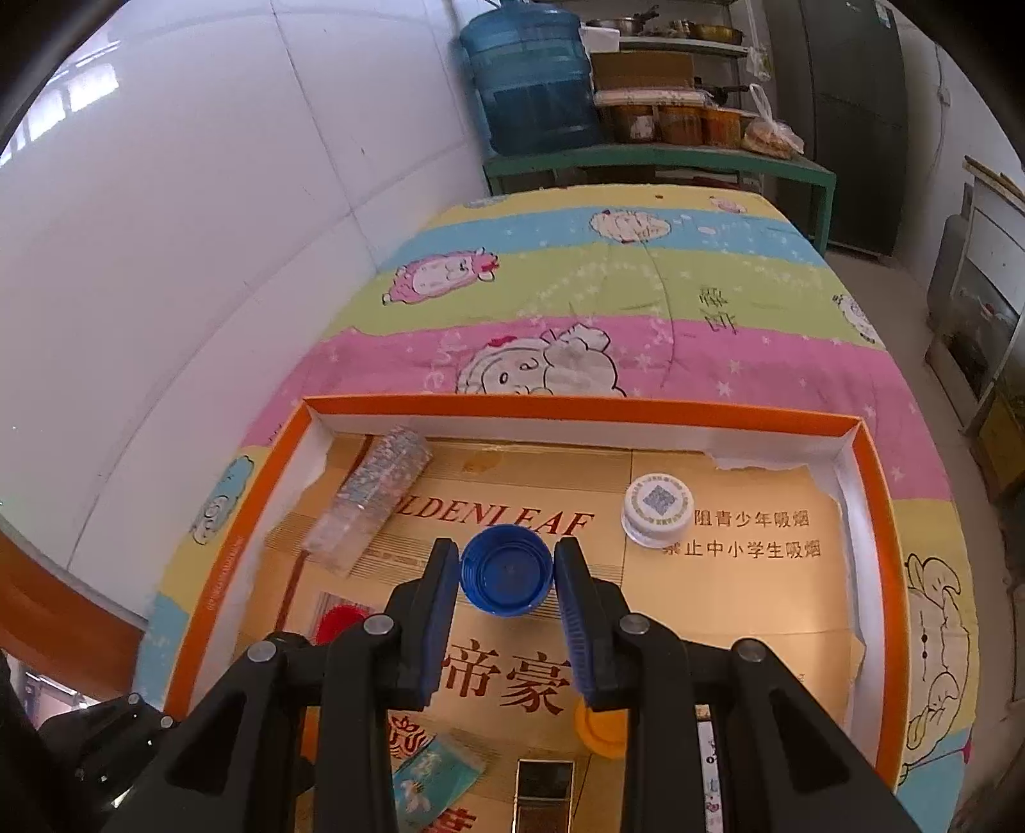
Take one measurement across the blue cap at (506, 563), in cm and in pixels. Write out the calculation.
Physical size ~ 3.1 cm
Edges: (504, 617), (509, 524)
Apparent size = sqrt((509 - 504)**2 + (617 - 524)**2) = 93 px
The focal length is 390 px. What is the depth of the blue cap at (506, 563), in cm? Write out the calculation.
Depth = focal length * physical size / apparent size = 390 * 3.1 / 93 = 13.0 cm
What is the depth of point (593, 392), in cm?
21.1
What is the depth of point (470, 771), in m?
0.10
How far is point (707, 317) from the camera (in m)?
0.24
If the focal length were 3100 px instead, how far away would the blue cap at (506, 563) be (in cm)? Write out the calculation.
Depth = focal length * physical size / apparent size = 3100 * 3.1 / 93 = 103.3 cm
